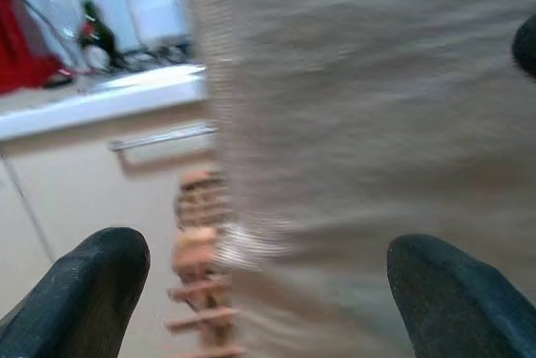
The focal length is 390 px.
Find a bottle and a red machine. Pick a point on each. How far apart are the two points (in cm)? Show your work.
Bottle: at (96, 39), depth ≈ 91.4 cm
Red machine: at (18, 59), depth ≈ 87.4 cm
Gap across the image ≈ 17.6 cm
Depth gap = 91.4 - 87.4 = 4.0 cm
Straight-line distance = √(gap across the image² + depth gap²) = √(17.6² + 4.0²) = 18.0 cm
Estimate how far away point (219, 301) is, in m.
0.390
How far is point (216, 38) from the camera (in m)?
0.143
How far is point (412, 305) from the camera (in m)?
0.091
